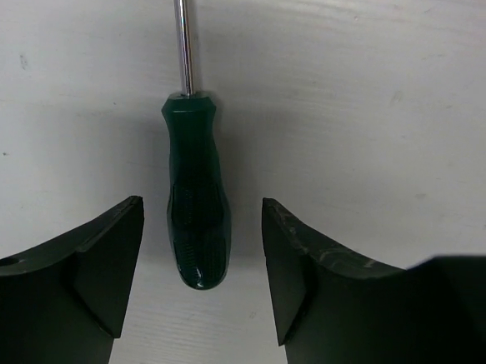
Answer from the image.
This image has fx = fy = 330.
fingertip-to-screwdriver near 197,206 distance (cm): 0.5
